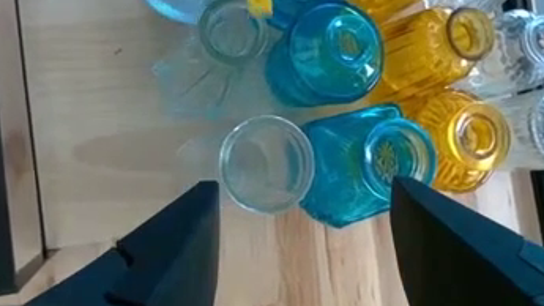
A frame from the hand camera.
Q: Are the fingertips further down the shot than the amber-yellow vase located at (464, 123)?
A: yes
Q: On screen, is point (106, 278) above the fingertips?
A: no
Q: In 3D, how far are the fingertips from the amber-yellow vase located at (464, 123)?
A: 0.254 metres
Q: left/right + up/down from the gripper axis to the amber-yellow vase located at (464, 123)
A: 0.122 metres to the right; 0.067 metres down
